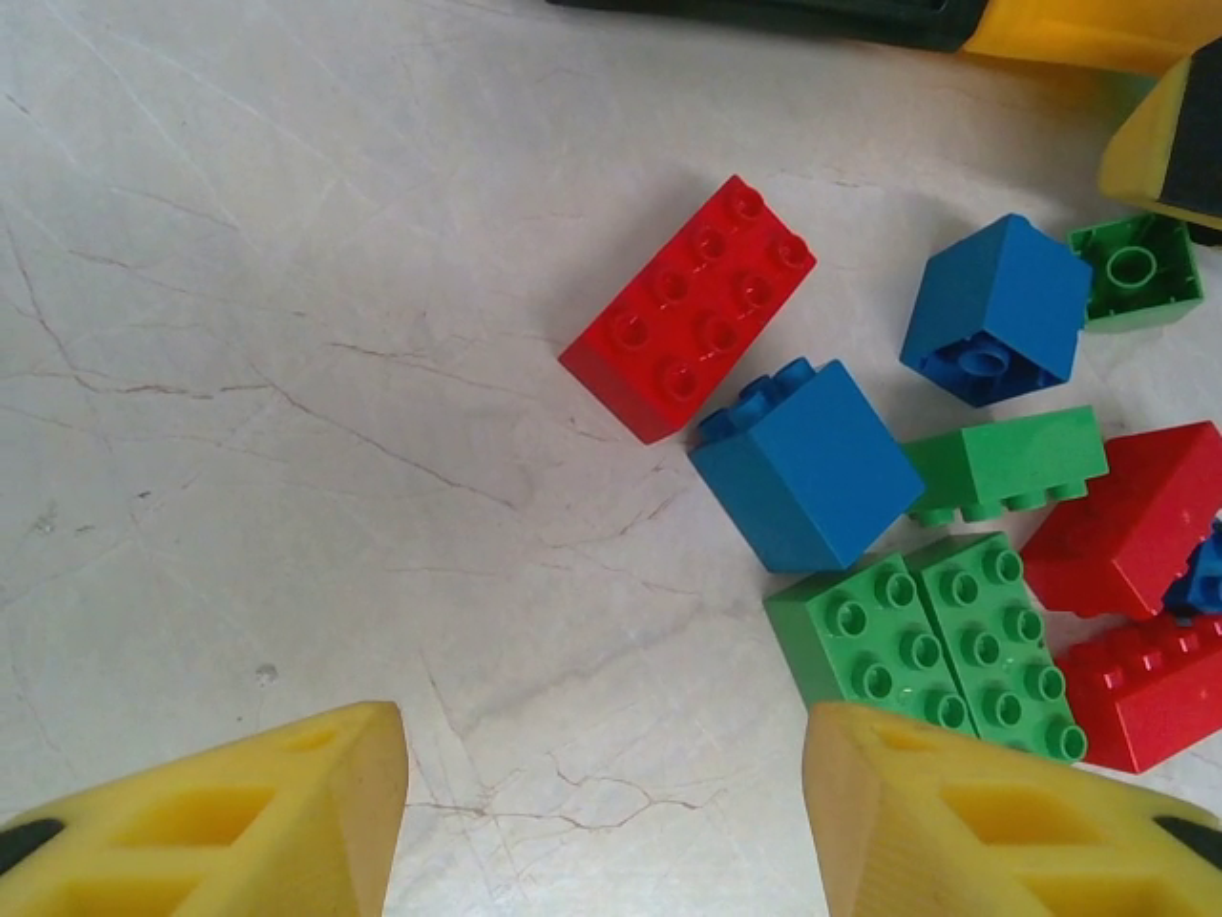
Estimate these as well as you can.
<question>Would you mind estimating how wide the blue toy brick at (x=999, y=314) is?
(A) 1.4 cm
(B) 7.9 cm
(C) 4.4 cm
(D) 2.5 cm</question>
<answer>C</answer>
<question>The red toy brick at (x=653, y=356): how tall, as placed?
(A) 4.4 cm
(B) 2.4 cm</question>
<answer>B</answer>
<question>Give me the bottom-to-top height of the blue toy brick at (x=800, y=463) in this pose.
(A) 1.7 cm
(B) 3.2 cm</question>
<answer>B</answer>
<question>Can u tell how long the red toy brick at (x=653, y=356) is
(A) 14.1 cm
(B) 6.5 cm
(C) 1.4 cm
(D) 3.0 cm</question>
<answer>B</answer>
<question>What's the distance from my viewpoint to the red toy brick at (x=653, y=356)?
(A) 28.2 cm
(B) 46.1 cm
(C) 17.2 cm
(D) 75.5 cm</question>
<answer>C</answer>
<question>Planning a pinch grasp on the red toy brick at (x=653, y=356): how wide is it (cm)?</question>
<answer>3.0 cm</answer>
